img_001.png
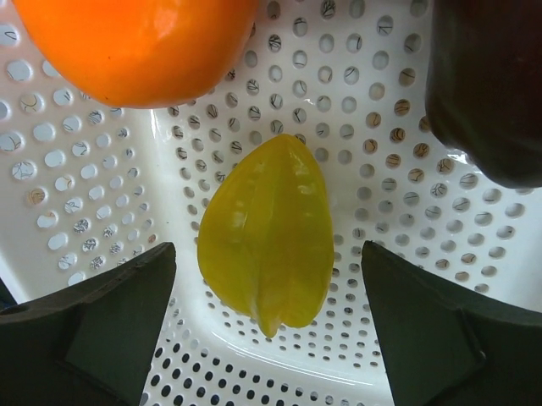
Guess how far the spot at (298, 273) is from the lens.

approximately 133 mm

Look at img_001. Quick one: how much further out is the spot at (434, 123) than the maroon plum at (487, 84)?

approximately 32 mm

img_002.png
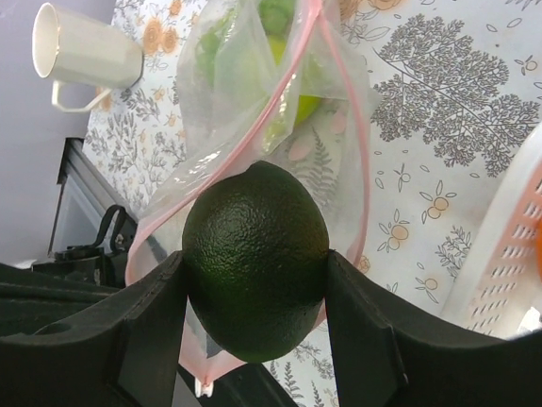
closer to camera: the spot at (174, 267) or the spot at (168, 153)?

the spot at (174, 267)

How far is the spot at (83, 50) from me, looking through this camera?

approximately 425 mm

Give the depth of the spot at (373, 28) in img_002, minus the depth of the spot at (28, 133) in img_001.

168 mm

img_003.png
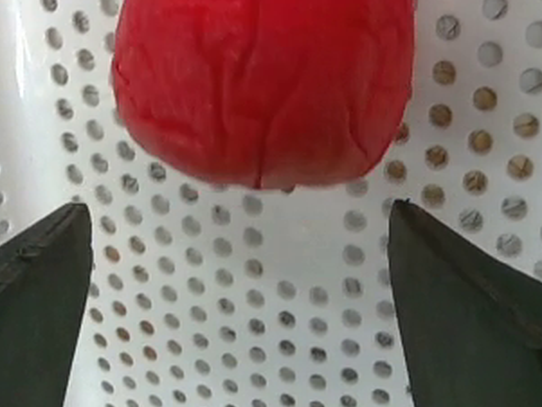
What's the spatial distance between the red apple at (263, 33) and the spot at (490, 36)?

approximately 70 mm

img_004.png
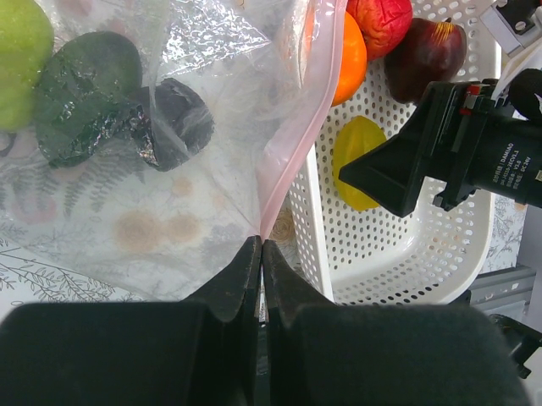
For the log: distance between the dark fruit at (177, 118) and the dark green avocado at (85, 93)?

approximately 73 mm

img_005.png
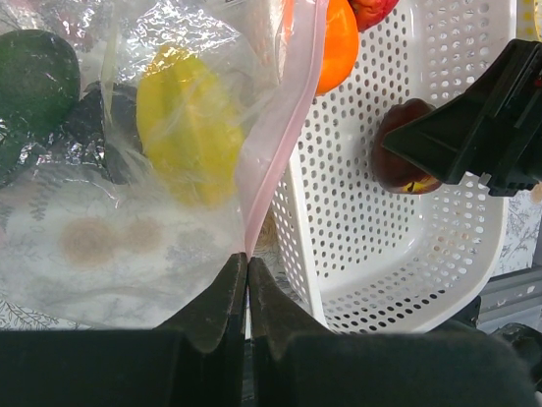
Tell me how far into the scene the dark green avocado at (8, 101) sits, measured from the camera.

approximately 219 mm

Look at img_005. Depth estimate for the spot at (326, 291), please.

approximately 401 mm

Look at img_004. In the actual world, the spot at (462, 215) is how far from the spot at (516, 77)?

approximately 221 mm

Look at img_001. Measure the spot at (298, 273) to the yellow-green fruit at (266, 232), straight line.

approximately 23 mm

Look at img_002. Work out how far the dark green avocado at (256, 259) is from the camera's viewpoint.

approximately 121 mm

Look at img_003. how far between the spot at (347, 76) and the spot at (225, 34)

approximately 24 mm

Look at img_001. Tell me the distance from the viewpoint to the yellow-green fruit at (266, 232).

approximately 123 mm

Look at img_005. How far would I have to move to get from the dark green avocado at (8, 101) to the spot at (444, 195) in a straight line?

approximately 408 mm

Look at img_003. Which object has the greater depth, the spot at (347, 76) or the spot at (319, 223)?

the spot at (319, 223)

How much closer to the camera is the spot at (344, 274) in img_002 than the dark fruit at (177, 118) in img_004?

174 mm

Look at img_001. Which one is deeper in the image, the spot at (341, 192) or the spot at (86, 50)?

the spot at (341, 192)

